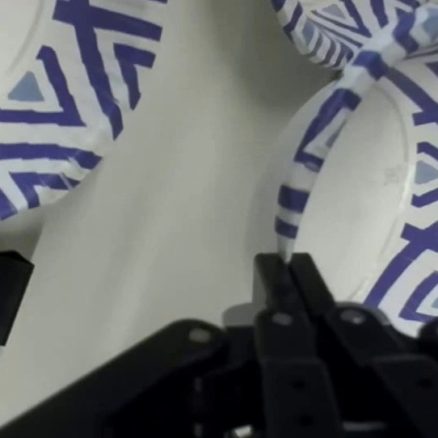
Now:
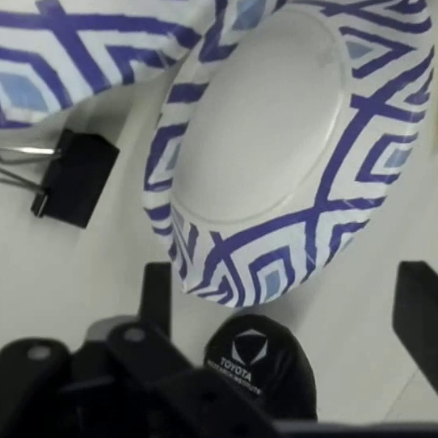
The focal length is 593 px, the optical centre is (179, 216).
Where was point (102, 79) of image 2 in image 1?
[8, 205]
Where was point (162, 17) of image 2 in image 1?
[63, 143]
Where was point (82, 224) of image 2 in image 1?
[1, 341]
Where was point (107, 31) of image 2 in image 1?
[11, 160]
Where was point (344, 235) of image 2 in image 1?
hidden
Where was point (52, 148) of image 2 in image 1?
out of view
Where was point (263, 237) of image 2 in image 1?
hidden
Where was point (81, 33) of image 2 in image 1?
out of view
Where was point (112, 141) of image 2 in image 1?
[27, 256]
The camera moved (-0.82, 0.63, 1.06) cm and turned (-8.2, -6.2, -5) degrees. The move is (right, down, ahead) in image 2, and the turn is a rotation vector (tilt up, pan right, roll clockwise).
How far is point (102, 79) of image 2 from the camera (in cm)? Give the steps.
Match in image 1: (8, 205)
Lens distortion: small
Corrected for the turn = (8, 205) rotated by (8.2, 6.2, 5) degrees = (79, 109)
Parallax in y = 109 - 79 = 30 px
Pixels from centre = 109 - 216 = -107 px
Depth = (focal length * move down - pixels from centre * move ahead) / parallax = (593 * 0.63 - (-107) * 1.06) / 30 = (373.59 - (-113.42)) / 30 = 487.01 / 30 = 16.2 cm
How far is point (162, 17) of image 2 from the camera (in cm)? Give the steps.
Match in image 1: (63, 143)
Lens distortion: small
Corrected for the turn = (63, 143) rotated by (8.2, 6.2, 5) degrees = (137, 49)
Parallax in y = 49 - 17 = 32 px
Pixels from centre = 49 - 216 = -167 px
Depth = (focal length * move down - pixels from centre * move ahead) / parallax = (593 * 0.63 - (-167) * 1.06) / 32 = (373.59 - (-177.02)) / 32 = 550.61 / 32 = 17.2 cm
